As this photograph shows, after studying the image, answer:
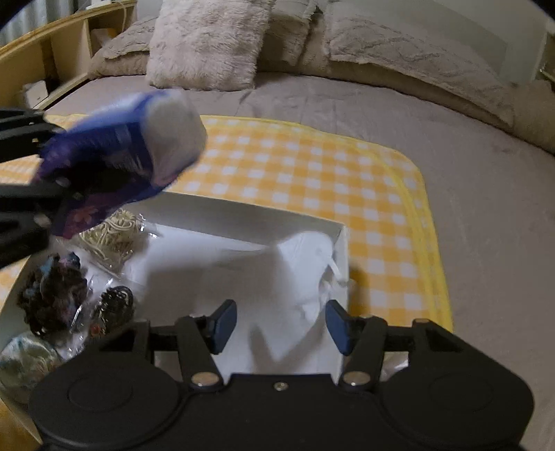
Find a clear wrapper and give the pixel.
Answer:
(114,305)

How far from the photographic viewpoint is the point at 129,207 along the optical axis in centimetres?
26.1

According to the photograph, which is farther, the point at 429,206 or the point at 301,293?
the point at 429,206

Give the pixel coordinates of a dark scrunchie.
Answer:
(52, 288)

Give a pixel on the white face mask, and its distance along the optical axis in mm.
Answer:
[309, 274], 246 mm

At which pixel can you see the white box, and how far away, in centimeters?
[342,243], 22.1 centimeters

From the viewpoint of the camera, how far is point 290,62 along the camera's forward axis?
607mm

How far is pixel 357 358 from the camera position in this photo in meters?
0.065

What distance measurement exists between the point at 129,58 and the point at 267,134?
2.226 feet

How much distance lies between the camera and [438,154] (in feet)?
1.398

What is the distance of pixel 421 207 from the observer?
1.070ft

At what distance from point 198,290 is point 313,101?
482 millimetres

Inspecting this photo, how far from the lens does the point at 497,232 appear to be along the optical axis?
0.309m

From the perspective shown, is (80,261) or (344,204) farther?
(344,204)

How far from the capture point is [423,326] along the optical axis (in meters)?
0.081

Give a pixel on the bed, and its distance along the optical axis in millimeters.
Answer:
(486, 208), 342 millimeters

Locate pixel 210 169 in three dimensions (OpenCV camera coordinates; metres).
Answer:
(-0.103, -0.100, 0.341)

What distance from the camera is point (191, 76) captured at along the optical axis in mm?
510

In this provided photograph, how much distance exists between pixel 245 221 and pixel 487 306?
0.300m

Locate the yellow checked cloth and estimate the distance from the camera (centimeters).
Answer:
(312, 167), 35.8 centimeters

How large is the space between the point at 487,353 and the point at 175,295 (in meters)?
0.333

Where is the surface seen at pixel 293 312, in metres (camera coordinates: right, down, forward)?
(0.008, 0.063, 0.223)

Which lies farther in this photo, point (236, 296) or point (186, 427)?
point (236, 296)
